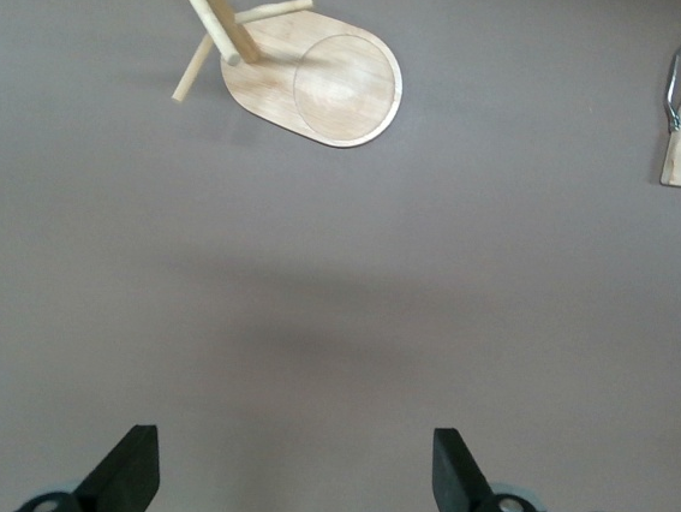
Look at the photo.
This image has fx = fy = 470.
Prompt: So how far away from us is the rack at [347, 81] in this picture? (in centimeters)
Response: Approx. 54.4 centimeters.

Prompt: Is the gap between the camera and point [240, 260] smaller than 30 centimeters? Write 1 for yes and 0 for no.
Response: 0

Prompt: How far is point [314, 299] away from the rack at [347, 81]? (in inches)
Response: Approx. 10.6 inches.

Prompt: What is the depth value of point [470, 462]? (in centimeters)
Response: Approx. 12.7 centimeters.

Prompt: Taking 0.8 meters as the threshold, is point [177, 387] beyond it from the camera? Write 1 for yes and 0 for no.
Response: 0

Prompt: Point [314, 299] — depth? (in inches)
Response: Approx. 23.5 inches.

